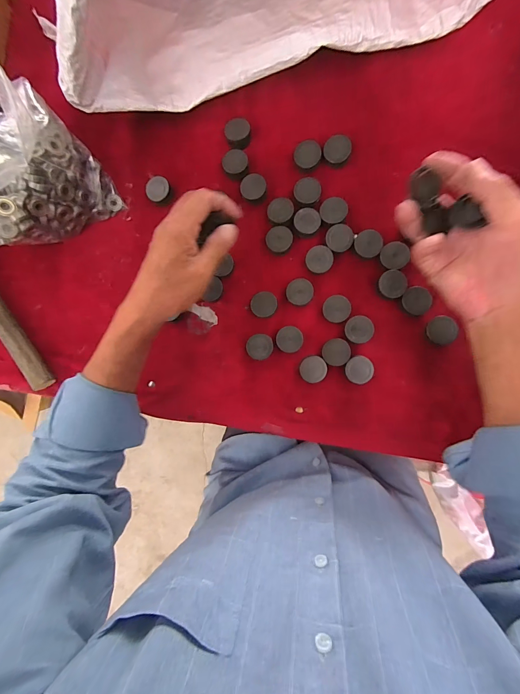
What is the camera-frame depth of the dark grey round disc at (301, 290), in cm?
37.9
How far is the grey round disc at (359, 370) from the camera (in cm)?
37.1
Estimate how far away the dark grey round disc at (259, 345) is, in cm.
38.1
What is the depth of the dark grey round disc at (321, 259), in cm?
37.5
